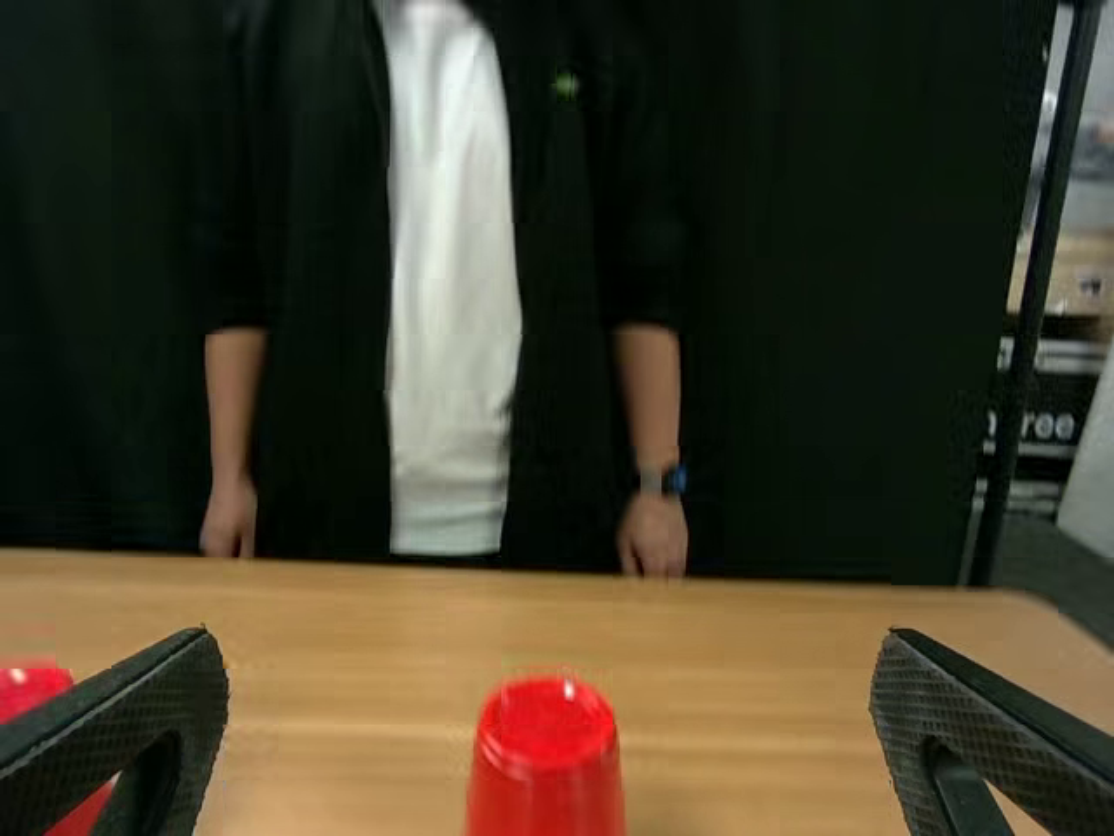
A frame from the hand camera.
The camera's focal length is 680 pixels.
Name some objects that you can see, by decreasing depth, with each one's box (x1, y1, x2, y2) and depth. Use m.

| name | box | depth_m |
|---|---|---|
| cardboard box | [1008, 228, 1114, 320] | 2.019 |
| black curtain | [0, 0, 1006, 583] | 0.840 |
| black metal pole | [970, 2, 1102, 585] | 0.784 |
| wristwatch | [637, 463, 688, 496] | 0.713 |
| red plastic cup | [466, 678, 625, 836] | 0.281 |

